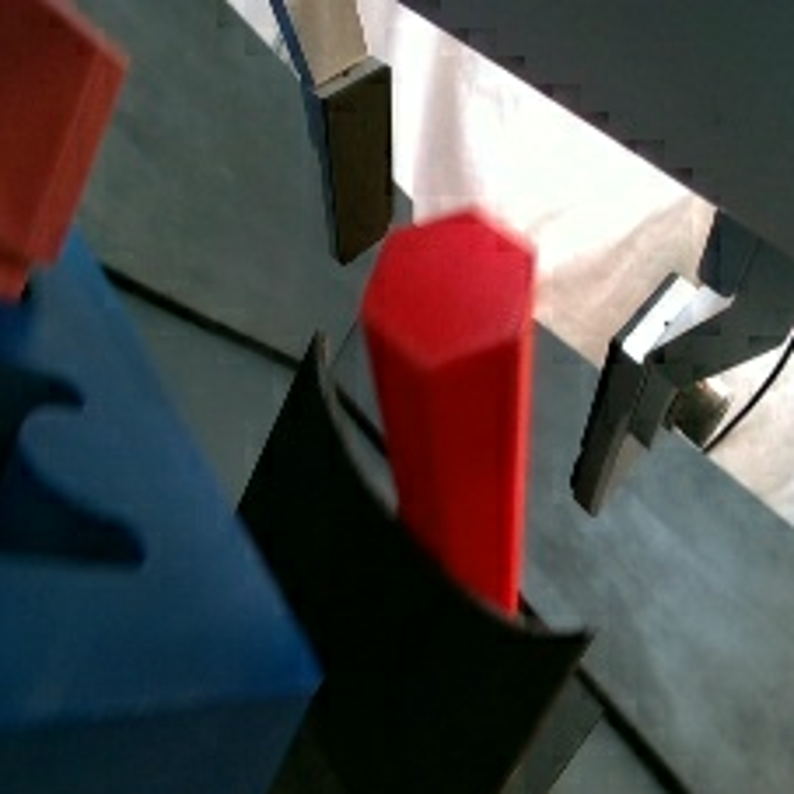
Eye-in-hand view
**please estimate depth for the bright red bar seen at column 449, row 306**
approximately 11.8 cm

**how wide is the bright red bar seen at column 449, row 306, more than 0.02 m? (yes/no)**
yes

